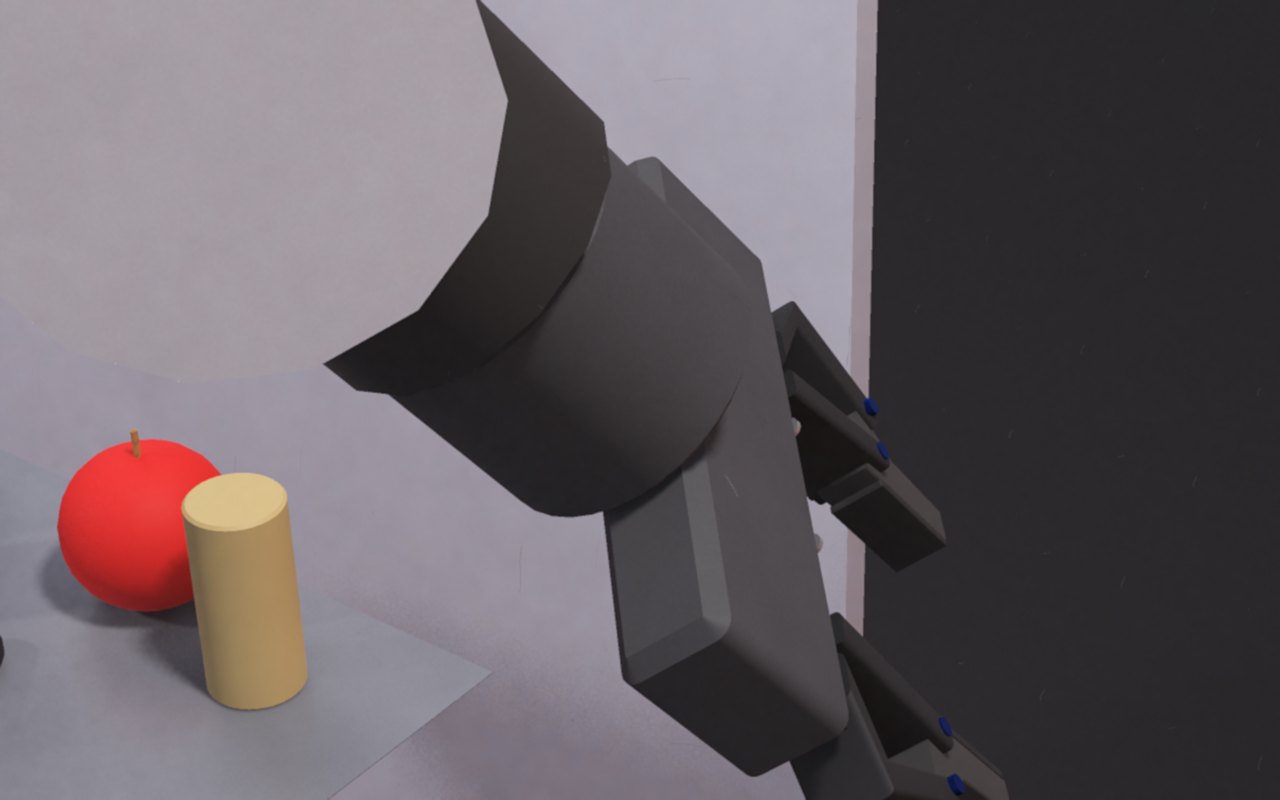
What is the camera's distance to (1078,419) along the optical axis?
261.2 centimetres

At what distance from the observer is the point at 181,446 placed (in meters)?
0.873

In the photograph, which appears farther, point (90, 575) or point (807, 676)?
point (90, 575)

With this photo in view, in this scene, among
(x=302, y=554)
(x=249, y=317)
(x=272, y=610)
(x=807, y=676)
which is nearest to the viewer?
(x=249, y=317)

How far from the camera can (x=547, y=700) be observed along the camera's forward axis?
1367 mm

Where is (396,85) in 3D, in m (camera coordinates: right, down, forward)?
(-0.038, -0.050, 0.398)

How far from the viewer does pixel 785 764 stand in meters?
1.296

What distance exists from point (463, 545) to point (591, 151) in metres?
0.896

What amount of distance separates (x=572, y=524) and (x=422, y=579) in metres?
0.120

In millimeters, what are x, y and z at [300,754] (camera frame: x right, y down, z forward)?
(-109, 114, 808)

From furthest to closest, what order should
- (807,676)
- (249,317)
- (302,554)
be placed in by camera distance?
(302,554) → (807,676) → (249,317)

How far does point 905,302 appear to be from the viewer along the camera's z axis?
283.9cm

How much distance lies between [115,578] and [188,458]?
0.048 metres

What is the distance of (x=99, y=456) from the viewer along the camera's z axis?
0.866 m

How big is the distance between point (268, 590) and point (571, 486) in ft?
1.112

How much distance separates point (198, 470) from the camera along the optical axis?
33.94 inches

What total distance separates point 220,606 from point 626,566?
1.147ft

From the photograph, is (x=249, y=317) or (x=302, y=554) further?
(x=302, y=554)

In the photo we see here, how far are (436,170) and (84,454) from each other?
3.638ft

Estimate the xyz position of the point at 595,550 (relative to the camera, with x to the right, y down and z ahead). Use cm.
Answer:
(-2.3, 7.7, 129.5)

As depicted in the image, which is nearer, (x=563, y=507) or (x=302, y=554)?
(x=563, y=507)

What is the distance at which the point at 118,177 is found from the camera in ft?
1.304

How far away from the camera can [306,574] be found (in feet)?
4.664
